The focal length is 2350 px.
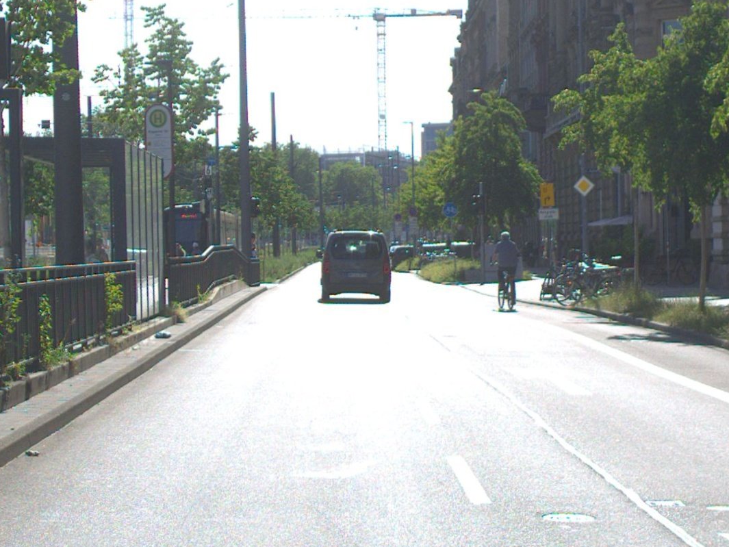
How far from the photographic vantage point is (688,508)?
13808 millimetres

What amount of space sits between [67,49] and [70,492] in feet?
38.8

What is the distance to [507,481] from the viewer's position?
1513cm

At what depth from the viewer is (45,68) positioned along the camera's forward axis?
25603mm

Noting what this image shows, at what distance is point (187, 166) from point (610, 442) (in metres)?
25.5

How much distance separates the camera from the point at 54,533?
12149 mm

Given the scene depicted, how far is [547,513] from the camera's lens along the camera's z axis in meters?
13.4

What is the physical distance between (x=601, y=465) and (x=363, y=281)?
43083 millimetres

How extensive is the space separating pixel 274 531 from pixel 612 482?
348 centimetres

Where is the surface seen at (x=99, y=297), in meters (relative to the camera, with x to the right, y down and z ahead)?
(-2.91, 0.26, 25.71)

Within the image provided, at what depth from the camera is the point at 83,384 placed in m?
22.9

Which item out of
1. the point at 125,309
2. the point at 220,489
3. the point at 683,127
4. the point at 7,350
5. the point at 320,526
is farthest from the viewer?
the point at 683,127

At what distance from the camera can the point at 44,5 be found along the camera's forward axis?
83.0 ft

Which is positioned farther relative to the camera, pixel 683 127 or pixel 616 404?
pixel 683 127

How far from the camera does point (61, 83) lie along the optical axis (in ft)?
82.3

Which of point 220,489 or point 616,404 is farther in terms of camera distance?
point 616,404

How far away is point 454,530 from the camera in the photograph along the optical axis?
1251cm

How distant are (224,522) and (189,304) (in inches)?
1078

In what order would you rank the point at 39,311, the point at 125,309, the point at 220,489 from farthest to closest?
the point at 125,309, the point at 39,311, the point at 220,489

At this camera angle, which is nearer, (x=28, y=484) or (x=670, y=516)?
(x=670, y=516)

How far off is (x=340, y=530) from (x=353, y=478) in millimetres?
2675

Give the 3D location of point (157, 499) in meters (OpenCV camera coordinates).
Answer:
(-1.23, 1.33, 13.88)

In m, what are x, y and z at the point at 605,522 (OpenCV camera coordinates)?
(1.35, 1.39, 13.20)
